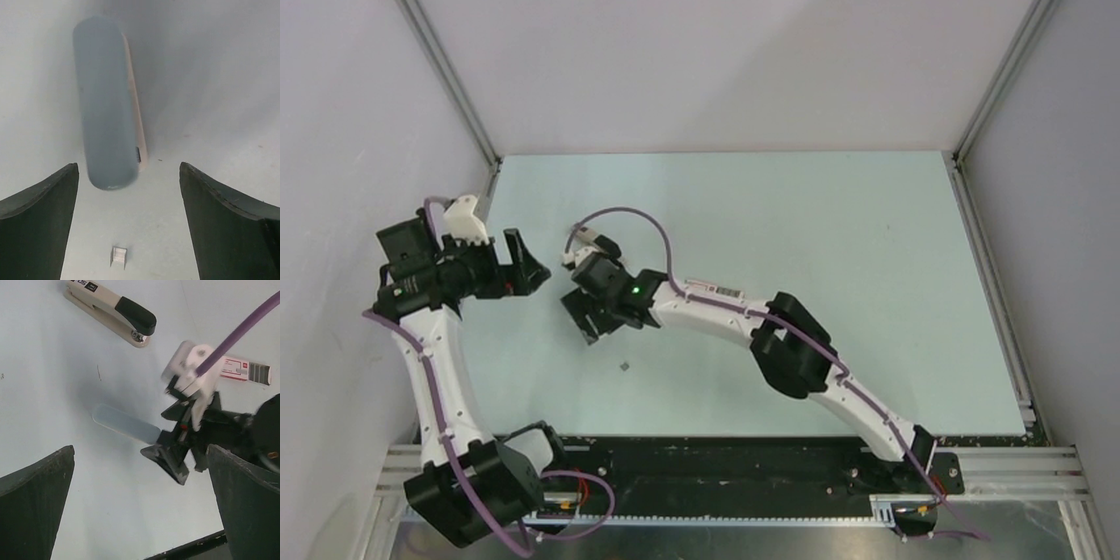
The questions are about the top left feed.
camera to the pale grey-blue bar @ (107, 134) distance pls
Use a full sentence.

The camera sees the pale grey-blue bar @ (107, 134) at a depth of 12.7 centimetres.

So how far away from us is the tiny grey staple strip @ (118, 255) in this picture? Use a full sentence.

From the lens, the tiny grey staple strip @ (118, 255) is about 19.5 centimetres away.

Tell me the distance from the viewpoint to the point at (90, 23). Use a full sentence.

The point at (90, 23) has a depth from the camera of 12.9 centimetres.

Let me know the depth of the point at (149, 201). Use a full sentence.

From where the picture was taken, the point at (149, 201) is about 18.2 centimetres away.

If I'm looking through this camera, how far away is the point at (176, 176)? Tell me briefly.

The point at (176, 176) is at a depth of 17.5 centimetres.

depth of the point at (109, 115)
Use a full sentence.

By my estimate, the point at (109, 115) is 12.7 centimetres from the camera.

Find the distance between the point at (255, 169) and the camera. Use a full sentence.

In camera coordinates, the point at (255, 169) has a depth of 16.5 centimetres.

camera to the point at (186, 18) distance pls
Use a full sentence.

The distance between the lens and the point at (186, 18) is 15.6 centimetres.

